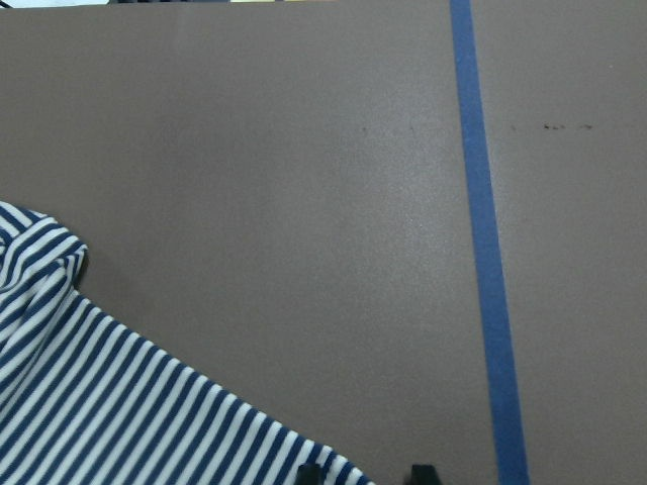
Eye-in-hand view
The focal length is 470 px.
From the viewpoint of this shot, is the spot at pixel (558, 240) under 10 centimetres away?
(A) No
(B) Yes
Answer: (A) No
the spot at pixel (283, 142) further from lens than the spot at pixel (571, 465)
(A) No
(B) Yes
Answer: (B) Yes
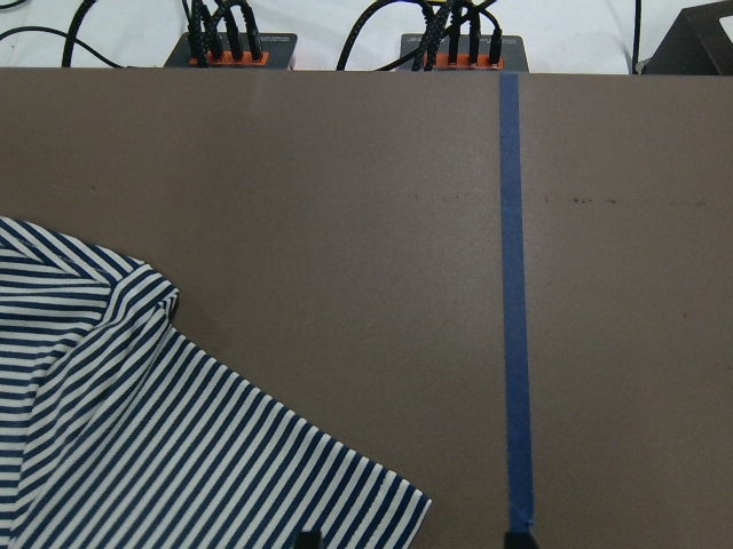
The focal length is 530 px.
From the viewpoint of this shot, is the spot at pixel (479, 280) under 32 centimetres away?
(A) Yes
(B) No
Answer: (A) Yes
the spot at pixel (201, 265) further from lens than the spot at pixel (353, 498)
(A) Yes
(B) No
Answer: (A) Yes
